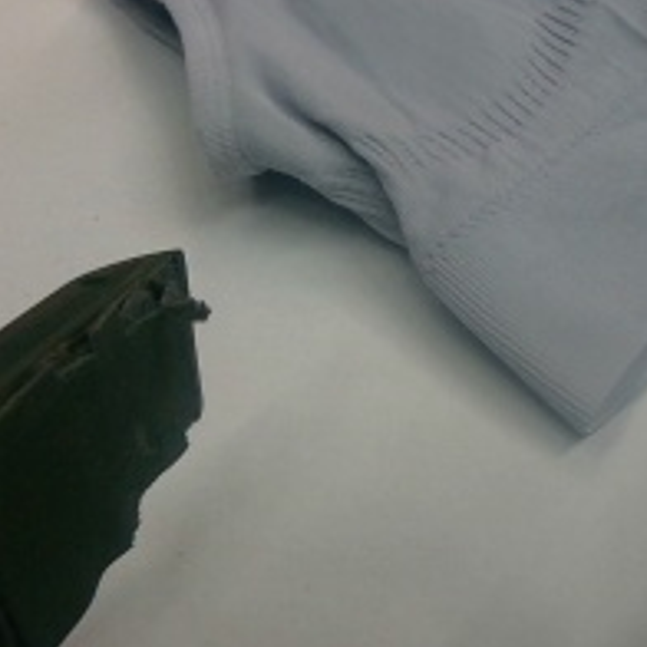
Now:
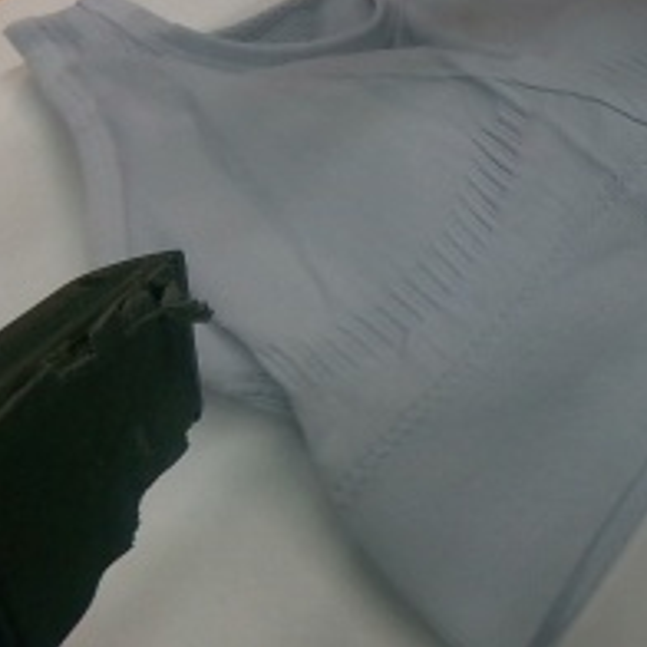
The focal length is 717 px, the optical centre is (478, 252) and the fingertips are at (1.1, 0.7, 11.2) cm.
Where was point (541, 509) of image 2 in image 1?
[612, 299]
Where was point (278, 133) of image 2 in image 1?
out of view
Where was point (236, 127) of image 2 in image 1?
out of view
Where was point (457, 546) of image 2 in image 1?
[539, 315]
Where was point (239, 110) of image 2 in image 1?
out of view
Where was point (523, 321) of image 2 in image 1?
[590, 151]
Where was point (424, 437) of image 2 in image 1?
[508, 222]
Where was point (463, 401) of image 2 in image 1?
[542, 201]
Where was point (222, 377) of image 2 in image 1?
[315, 168]
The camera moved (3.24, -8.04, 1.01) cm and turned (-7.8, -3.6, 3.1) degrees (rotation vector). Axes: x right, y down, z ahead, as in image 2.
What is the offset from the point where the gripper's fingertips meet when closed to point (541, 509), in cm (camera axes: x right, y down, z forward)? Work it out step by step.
Same point in image 1: (612, 299)
Lens distortion: small
With the camera's turn undone = (612, 299) rotated by (7.8, 3.6, -3.1) degrees = (659, 193)
Shift in y = 193 - 509 = -316 px
Pixels from centre = 193 - 252 = -59 px
Depth = (focal length * move down - pixels from centre * move ahead) / shift = (717 * (-8.04) - (-59) * 1.01) / (-316) = (-5764.68 - (-59.59)) / (-316) = -5705.09 / (-316) = 18.1 cm
Right of the camera = (x - centre x) * depth / focal length = (541 - 478) * 18.1 / 717 = 1.6 cm
Down from the camera = (y - centre y) * depth / focal length = (509 - 252) * 18.1 / 717 = 6.5 cm
From the fingertips = (right, down, depth) - fingertips = (1.6, 6.5, 18.1) - (1.1, 0.7, 11.2) = (0.5, 5.8, 6.9) cm
Is that point where the fingertips would close? no
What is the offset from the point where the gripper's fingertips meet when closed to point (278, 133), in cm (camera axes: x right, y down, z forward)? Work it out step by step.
Same point in image 1: out of view, so can't triangulate
Depth by eye ~ 22.2 cm
Right of the camera = (x - centre x) * depth / focal length = (278 - 478) * 22.2 / 717 = -6.2 cm
Down from the camera = (y - centre y) * depth / focal length = (133 - 252) * 22.2 / 717 = -3.7 cm
From the fingertips = (right, down, depth) - fingertips = (-6.2, -3.7, 22.2) - (1.1, 0.7, 11.2) = (-7.3, -4.4, 11.0) cm
Is that point where the fingertips would close? no
